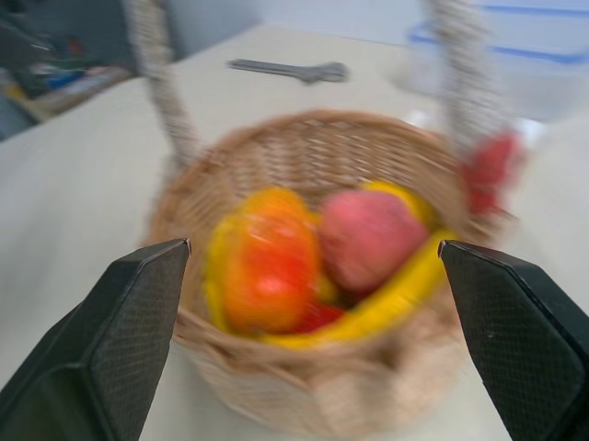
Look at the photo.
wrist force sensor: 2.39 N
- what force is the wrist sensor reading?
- the wrist force sensor reads 2.39 N.
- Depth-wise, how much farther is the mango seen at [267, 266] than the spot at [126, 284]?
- About 4.5 inches
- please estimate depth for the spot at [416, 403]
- About 6.5 inches
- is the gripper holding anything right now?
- no, the gripper is open and its fingers aren't holding anything.
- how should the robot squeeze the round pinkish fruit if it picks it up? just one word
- gently
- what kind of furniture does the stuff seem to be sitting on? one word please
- table
